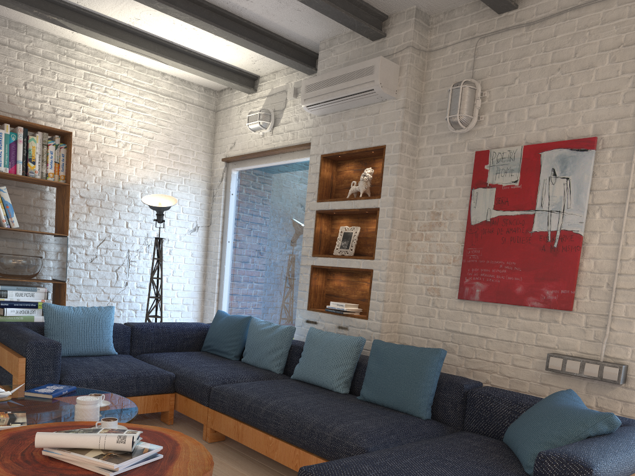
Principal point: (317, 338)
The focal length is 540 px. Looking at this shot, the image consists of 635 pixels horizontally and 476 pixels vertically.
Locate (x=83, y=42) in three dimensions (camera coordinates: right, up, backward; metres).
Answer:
(-2.07, 2.62, -4.79)

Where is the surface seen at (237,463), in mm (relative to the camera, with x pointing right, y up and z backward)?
(-491, -763, -3308)

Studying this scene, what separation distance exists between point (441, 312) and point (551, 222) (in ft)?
3.03

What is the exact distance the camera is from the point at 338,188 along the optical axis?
4.44m

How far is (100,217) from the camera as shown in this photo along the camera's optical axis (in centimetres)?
515

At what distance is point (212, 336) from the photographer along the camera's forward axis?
4.72 meters

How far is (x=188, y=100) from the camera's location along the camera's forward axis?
5569 mm

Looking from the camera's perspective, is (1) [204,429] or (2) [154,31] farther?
(2) [154,31]

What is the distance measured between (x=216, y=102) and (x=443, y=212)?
3.30 m

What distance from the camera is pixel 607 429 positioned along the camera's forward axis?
7.28 ft

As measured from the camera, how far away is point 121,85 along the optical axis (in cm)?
510

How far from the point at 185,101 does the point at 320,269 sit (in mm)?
2550

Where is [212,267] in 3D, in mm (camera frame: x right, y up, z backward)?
(-1144, 776, -5883)

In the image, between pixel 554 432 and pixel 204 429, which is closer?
pixel 554 432

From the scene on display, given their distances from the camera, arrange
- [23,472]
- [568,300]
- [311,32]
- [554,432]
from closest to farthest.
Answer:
1. [23,472]
2. [554,432]
3. [568,300]
4. [311,32]

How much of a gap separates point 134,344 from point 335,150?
227 centimetres

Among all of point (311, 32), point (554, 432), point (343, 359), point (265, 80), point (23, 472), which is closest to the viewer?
point (23, 472)

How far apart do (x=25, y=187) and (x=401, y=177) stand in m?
3.25

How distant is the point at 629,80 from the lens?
112 inches

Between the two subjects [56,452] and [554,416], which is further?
[554,416]

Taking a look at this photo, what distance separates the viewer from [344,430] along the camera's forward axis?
2.76 metres

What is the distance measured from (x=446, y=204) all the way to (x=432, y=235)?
0.23 metres

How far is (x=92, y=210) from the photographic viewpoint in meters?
5.09
